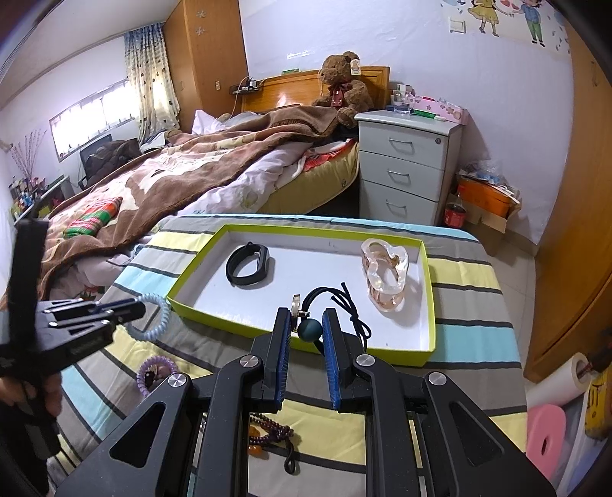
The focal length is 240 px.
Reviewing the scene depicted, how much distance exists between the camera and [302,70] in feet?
4.466

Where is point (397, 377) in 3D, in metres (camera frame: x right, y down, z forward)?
(0.031, 0.040, 0.067)

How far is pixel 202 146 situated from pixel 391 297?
4.536 ft

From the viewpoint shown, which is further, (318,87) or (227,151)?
(318,87)

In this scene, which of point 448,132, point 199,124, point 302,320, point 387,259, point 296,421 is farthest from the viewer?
point 199,124

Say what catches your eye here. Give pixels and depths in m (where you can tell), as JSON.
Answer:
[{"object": "black wristband", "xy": [249, 265], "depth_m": 0.307}, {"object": "dark teal bead", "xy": [309, 330], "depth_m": 0.114}, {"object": "purple coil bracelet", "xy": [157, 369]}, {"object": "clear amber bangle", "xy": [384, 275]}, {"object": "white nightstand", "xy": [406, 168], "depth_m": 0.841}, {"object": "striped cloth", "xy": [471, 275], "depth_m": 0.250}]

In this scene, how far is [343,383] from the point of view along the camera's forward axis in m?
0.069

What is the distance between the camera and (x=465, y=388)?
152 millimetres

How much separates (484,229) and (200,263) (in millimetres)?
1155

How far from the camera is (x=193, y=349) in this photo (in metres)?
0.218

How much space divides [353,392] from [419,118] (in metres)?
1.077

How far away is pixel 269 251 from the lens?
1.067ft

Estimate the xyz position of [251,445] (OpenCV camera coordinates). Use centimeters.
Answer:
(-4.2, 15.0, 13.9)

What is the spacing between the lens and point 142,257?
1.168ft

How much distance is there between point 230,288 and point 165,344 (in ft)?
0.348

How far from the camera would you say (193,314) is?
22.8 cm

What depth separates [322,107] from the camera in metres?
1.013

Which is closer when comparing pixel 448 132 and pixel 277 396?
pixel 277 396
